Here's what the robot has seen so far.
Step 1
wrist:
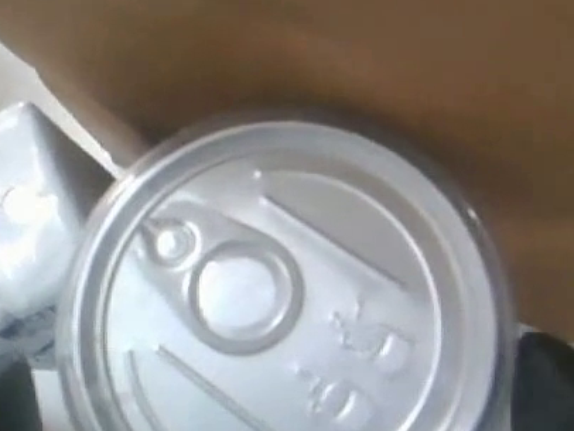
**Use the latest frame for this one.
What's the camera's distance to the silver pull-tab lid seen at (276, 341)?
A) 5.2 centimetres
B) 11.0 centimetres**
B)

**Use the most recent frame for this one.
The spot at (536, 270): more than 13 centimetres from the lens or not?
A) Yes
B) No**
A)

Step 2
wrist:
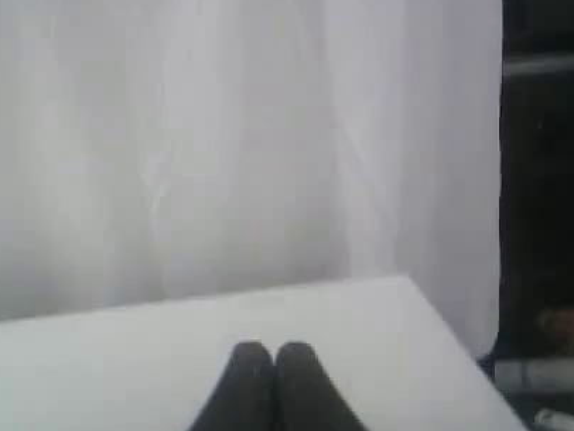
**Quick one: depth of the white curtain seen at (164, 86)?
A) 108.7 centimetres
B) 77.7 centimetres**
B)

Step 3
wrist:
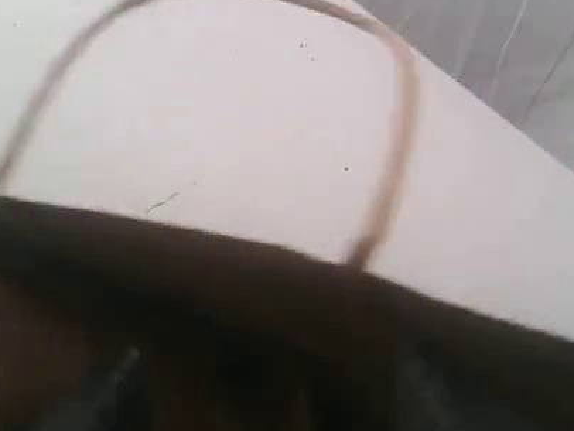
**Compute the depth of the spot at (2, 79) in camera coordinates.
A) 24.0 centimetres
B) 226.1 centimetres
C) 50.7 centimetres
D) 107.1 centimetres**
C)

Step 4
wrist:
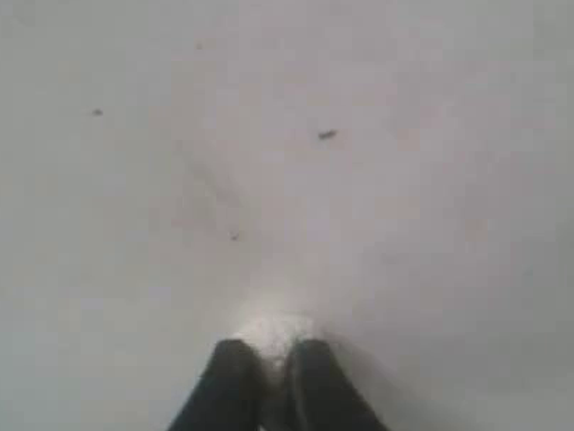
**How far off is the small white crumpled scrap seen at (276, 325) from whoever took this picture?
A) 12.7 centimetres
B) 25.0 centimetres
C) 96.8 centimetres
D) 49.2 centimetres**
A)

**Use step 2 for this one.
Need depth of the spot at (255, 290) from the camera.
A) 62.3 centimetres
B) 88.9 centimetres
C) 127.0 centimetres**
B)

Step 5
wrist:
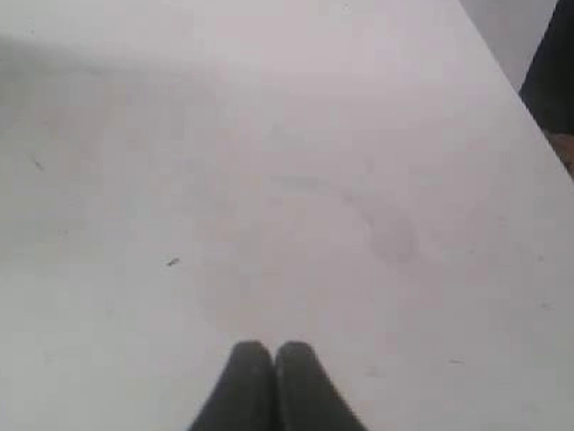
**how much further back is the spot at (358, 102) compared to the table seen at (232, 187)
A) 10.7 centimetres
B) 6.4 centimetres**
A)

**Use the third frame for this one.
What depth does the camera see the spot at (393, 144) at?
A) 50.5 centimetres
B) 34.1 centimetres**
A)

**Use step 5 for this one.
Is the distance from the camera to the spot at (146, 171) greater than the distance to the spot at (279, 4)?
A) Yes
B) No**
B)

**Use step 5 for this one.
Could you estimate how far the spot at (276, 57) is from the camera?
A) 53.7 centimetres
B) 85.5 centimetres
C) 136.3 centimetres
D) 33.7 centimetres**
A)

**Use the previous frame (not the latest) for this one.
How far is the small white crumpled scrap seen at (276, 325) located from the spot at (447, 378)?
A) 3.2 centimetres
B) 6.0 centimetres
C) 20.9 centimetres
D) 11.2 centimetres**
A)

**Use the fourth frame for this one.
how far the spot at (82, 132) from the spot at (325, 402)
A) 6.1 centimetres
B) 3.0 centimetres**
A)

